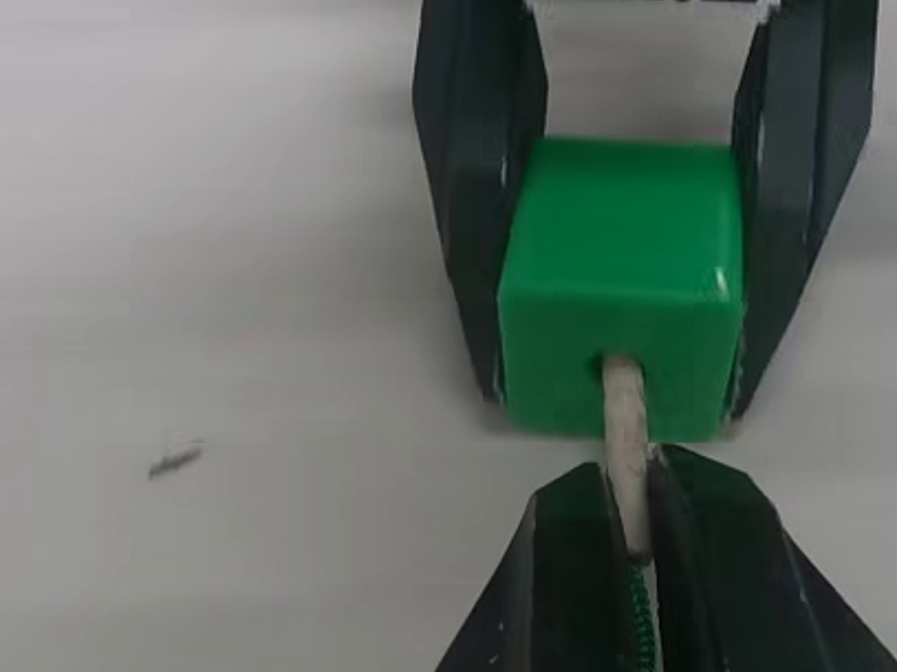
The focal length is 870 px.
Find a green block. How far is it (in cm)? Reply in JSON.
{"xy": [624, 263], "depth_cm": 10.4}
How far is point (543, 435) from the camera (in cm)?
12.2
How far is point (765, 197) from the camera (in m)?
0.11
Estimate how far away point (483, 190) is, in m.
0.11
